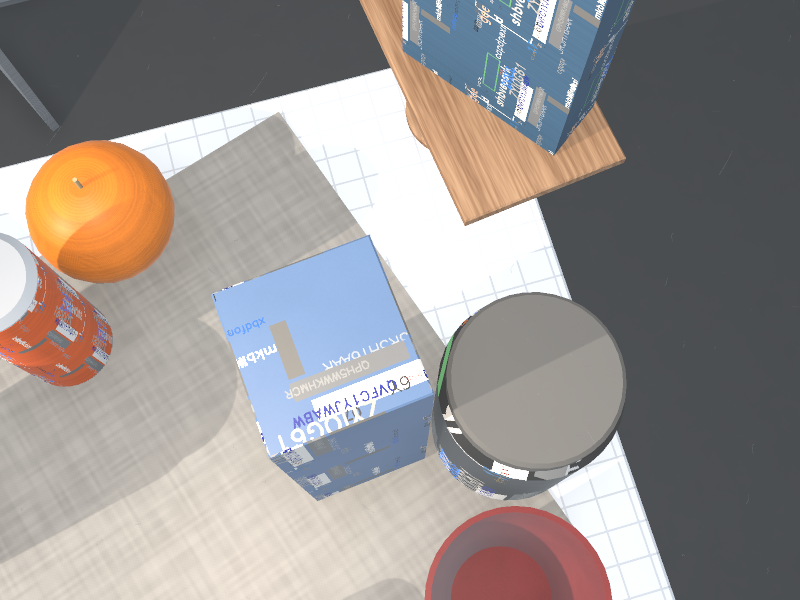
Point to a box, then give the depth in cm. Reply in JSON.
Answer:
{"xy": [329, 368], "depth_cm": 37.7}

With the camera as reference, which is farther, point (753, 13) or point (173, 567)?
point (753, 13)

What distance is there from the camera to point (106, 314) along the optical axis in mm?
601

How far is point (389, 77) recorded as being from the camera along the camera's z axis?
2.121ft

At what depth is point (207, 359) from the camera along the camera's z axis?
593mm

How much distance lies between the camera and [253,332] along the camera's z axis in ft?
1.251

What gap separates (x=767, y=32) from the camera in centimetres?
168.5

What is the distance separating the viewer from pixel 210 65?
5.492 feet

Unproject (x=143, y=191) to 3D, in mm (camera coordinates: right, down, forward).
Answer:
(-145, -61, 553)

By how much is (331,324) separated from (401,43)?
215 millimetres

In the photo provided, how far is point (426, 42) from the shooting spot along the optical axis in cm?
50.5

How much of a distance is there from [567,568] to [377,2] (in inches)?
12.71

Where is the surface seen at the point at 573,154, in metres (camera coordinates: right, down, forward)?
(0.091, -0.077, 0.515)

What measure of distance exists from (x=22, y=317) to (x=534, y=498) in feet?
0.978

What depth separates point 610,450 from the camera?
57.8 centimetres

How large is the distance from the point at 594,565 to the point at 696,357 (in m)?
1.118

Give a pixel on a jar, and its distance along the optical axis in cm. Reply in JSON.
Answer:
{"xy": [526, 395], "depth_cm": 44.2}

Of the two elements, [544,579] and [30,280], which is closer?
[30,280]

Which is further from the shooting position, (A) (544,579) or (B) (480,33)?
(A) (544,579)
